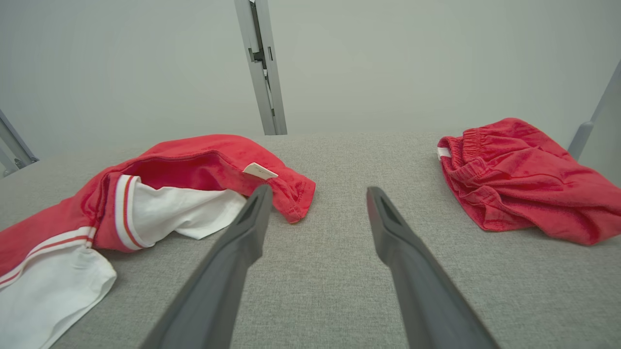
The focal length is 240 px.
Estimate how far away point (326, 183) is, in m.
0.305
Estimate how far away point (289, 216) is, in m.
0.244
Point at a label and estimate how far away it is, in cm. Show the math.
Position in the image: (253, 168)
Opposite edges: (247, 166), (276, 177)
Span in the image = √((276 − 247)² + (177 − 166)²) = 31 px
True span ≈ 3.1 cm
Distance = focal length × true span / span in the image = 240 × 3.1 / 31 = 24.0 cm
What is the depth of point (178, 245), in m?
0.241
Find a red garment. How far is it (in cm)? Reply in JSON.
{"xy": [520, 184], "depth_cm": 22.0}
